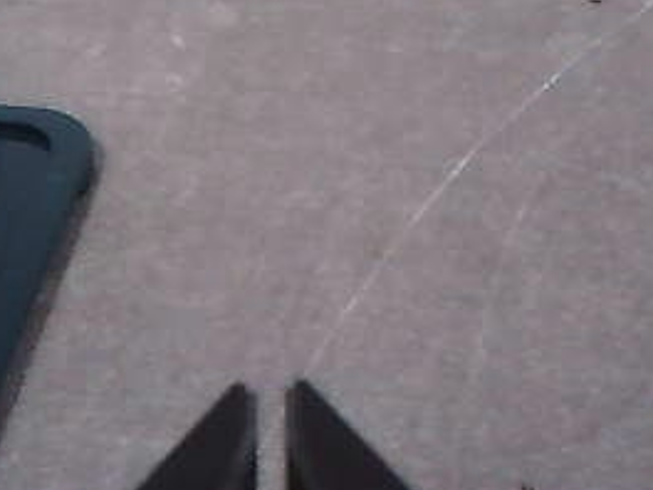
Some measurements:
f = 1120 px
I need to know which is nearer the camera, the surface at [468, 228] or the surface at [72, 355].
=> The surface at [72, 355]
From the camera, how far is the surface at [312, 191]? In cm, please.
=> About 34.7 centimetres
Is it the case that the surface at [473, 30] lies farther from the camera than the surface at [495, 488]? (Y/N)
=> Y
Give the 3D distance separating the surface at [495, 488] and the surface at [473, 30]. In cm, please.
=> About 21.8 centimetres
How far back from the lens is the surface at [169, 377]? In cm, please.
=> About 28.4 centimetres
